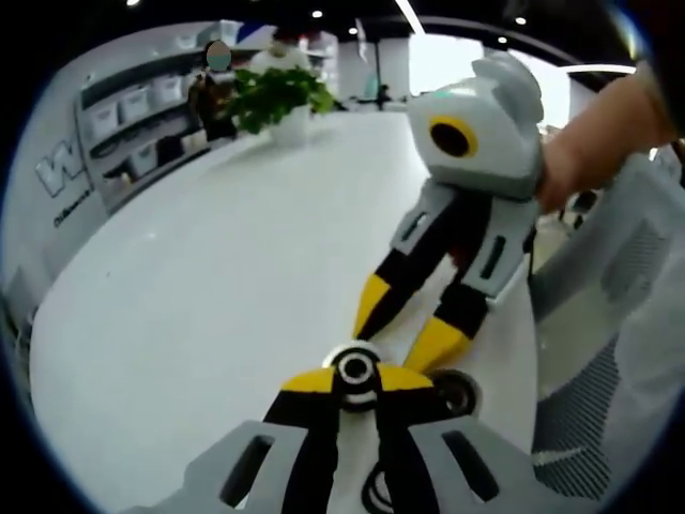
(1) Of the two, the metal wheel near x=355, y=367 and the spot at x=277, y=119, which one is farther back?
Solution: The spot at x=277, y=119.
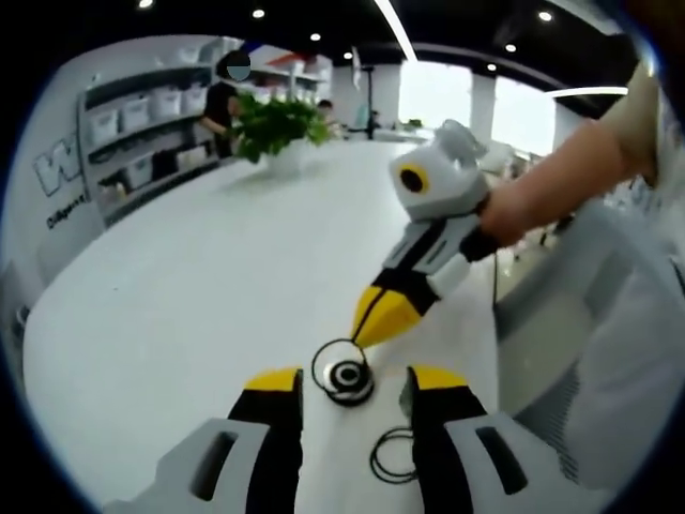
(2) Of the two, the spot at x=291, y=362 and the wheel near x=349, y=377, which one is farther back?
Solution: The spot at x=291, y=362.
